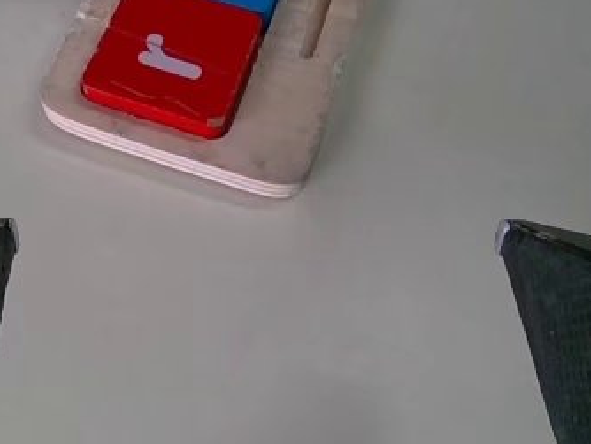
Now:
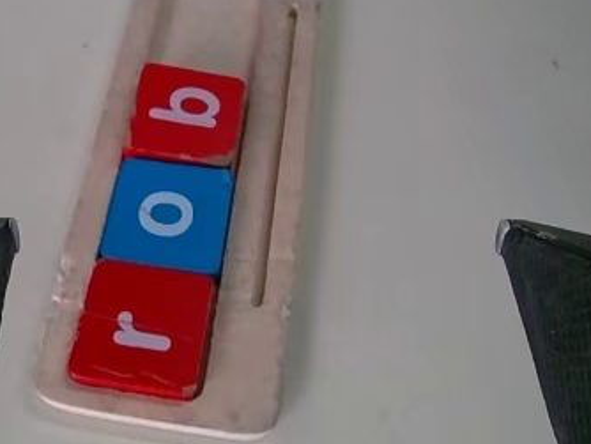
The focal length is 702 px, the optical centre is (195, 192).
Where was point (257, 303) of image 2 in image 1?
[306, 55]
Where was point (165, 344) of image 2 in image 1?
[195, 72]
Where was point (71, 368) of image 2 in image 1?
[86, 82]
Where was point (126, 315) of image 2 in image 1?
[156, 38]
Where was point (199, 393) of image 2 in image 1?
[224, 132]
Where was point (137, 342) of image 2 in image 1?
[164, 65]
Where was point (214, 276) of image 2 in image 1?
[263, 16]
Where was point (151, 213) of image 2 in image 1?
out of view
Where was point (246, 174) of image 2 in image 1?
out of view
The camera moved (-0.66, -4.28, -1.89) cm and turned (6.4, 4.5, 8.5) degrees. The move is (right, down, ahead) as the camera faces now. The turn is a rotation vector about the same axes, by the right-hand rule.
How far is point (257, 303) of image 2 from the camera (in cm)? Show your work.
Match in image 1: (306, 55)
Lens distortion: small
Corrected for the turn = (306, 55) rotated by (-6.4, -4.5, -8.5) degrees = (234, 125)
Shift in y = 125 − 303 = -178 px
Pixels from centre = 125 − 192 = -67 px
Depth = (focal length × move down − pixels from centre × move ahead) ÷ shift = (702 × (-4.28) − (-67) × (-1.89)) ÷ (-178) = (-3004.56 − 126.63) ÷ (-178) = -3131.19 ÷ (-178) = 17.6 cm
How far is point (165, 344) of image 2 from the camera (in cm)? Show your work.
Match in image 1: (195, 72)
Lens distortion: small
Corrected for the turn = (195, 72) rotated by (-6.4, -4.5, -8.5) degrees = (128, 156)
Shift in y = 156 − 344 = -188 px
Pixels from centre = 156 − 192 = -36 px
Depth = (focal length × move down − pixels from centre × move ahead) ÷ shift = (702 × (-4.28) − (-36) × (-1.89)) ÷ (-188) = (-3004.56 − 68.04) ÷ (-188) = -3072.6 ÷ (-188) = 16.3 cm
